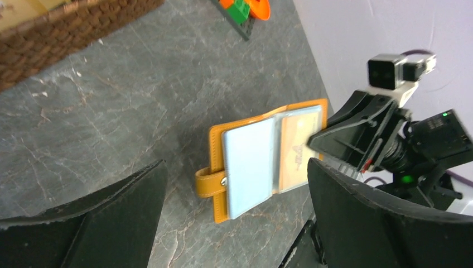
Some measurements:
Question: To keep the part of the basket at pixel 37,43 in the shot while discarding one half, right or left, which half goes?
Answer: right

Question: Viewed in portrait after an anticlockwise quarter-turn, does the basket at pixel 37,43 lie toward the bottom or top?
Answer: bottom

